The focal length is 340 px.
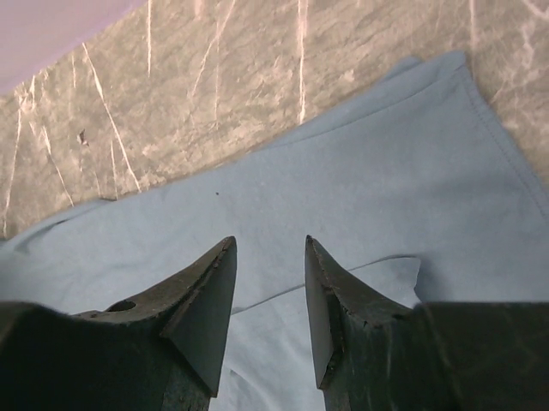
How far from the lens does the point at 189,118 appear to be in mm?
295

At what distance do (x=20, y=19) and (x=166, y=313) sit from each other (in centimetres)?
35.1

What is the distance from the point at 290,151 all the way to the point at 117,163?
0.184 meters

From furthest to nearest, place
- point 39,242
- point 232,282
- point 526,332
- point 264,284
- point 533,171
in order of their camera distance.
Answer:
1. point 39,242
2. point 264,284
3. point 533,171
4. point 232,282
5. point 526,332

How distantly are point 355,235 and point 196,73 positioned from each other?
19.0cm

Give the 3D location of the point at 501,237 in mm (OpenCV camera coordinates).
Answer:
(139, 21, 211)

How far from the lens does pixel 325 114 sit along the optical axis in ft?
0.811

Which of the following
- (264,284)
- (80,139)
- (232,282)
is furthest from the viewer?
(80,139)

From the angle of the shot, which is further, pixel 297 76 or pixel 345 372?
pixel 297 76

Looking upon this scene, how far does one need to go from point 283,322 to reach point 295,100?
6.99 inches

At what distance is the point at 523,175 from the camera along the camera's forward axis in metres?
0.204

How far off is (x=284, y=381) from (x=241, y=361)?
4.2 centimetres

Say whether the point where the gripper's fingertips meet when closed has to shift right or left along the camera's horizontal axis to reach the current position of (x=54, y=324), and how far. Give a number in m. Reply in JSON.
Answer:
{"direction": "left", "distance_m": 0.020}

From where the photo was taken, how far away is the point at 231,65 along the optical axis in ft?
0.898

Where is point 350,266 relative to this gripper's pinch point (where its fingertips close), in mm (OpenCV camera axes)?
(57, 28, 102)

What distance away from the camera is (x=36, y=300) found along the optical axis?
40.9 cm

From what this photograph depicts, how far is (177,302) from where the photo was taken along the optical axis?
7.8 centimetres

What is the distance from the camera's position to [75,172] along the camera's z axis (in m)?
0.359

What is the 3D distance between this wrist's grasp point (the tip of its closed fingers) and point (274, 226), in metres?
0.123

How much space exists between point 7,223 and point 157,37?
313 millimetres

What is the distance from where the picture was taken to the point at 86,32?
327 millimetres

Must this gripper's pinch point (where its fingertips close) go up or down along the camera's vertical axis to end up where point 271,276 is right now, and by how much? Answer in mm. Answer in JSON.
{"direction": "down", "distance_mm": 42}

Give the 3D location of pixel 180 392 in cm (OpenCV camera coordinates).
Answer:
(-2.2, 4.2, 7.4)

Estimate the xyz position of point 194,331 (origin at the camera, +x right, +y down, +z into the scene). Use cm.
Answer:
(-2.1, 3.1, 8.1)

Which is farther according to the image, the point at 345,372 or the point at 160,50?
the point at 160,50

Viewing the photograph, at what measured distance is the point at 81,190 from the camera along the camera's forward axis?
0.358 meters
